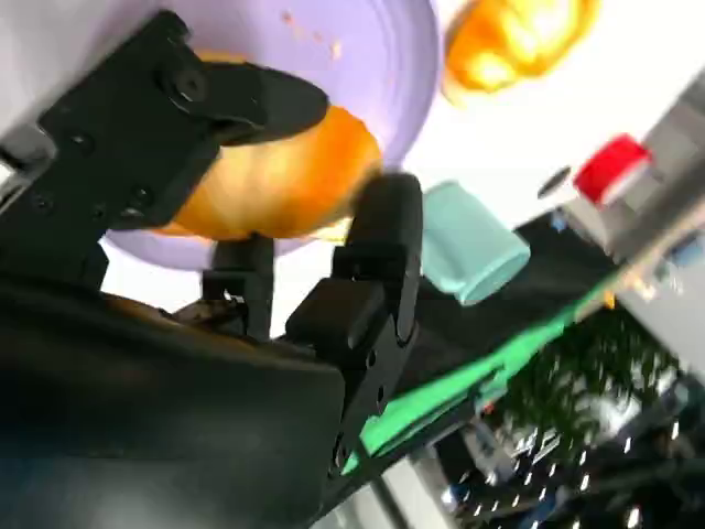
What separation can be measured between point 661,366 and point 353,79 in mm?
4483

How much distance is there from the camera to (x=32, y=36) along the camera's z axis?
15.1 cm

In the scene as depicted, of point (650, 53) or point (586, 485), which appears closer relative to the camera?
point (650, 53)

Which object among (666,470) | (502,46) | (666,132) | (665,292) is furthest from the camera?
(666,470)

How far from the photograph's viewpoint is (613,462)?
429.7cm

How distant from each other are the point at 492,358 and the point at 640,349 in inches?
144.56

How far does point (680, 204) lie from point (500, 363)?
136.9 centimetres

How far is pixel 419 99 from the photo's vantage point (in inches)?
10.14

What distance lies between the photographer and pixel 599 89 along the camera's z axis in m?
0.444

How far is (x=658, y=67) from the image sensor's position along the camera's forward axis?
1.583 ft

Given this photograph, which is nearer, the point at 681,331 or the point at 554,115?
the point at 554,115

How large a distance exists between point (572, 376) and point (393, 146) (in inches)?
172.12

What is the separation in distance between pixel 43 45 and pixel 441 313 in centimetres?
78.8

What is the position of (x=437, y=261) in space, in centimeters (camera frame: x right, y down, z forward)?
(7.3, -0.6, 37.4)

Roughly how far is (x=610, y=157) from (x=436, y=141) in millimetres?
362

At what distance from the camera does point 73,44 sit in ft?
0.522

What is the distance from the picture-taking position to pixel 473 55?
0.249 m

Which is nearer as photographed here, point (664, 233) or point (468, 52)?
point (468, 52)

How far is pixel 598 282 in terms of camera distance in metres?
0.958

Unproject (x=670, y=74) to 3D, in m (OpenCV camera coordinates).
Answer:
(0.384, -0.235, 0.517)

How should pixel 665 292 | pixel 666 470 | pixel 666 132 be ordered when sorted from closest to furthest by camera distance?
pixel 666 132 → pixel 665 292 → pixel 666 470

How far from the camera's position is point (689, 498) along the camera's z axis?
3.906 m

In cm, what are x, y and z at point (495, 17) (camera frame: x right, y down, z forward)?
(7.9, -14.0, 23.8)
